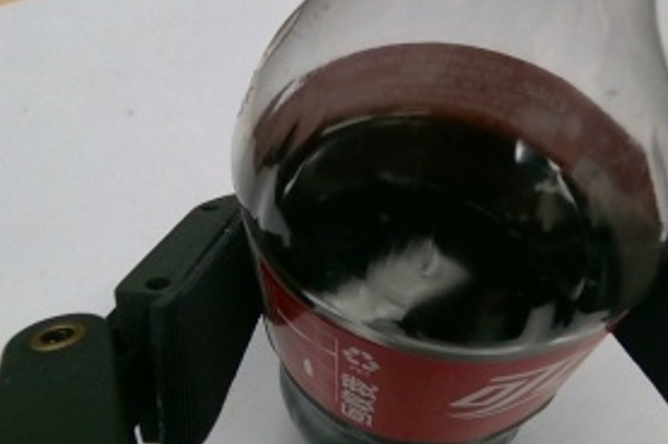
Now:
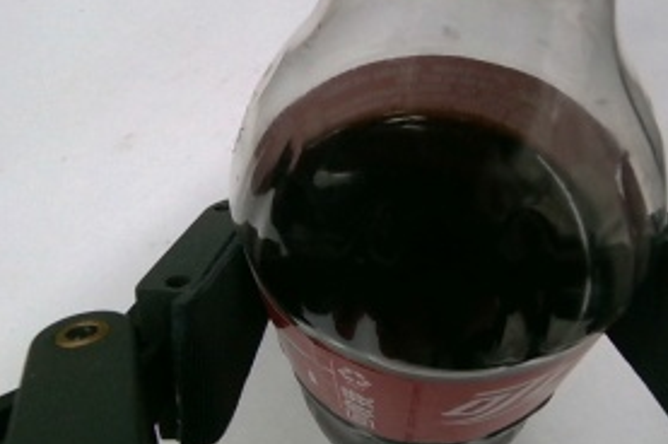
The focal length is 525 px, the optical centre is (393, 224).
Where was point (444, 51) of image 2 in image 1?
moved
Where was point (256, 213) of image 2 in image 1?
on the gripper
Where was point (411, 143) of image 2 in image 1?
moved
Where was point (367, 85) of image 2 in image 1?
moved
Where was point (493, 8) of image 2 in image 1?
moved
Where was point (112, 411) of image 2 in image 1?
on the gripper
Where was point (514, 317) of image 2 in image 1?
on the gripper
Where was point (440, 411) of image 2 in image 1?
on the gripper
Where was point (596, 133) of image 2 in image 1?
on the gripper
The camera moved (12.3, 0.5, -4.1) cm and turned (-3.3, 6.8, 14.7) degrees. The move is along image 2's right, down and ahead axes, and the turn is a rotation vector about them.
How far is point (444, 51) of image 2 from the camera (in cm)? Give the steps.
In image 1: it moved, so can't triangulate
Depth ≈ 5.9 cm
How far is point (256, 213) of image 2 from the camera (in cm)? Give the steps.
In image 1: it moves with the camera, so can't triangulate
Depth ≈ 7.4 cm
